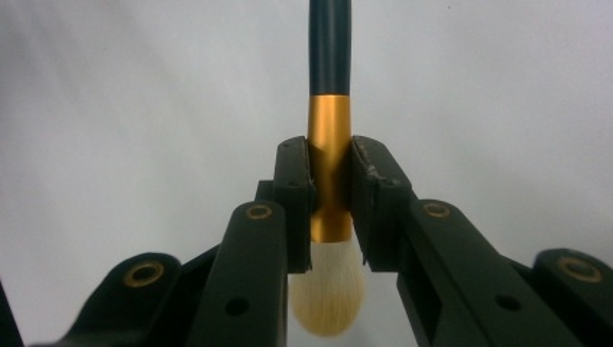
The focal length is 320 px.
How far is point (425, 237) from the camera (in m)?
0.065
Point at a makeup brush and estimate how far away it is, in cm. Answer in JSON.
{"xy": [326, 291], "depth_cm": 9.1}
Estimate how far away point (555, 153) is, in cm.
14.8
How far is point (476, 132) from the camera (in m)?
0.160
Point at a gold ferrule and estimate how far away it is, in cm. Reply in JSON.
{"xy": [328, 136], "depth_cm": 8.5}
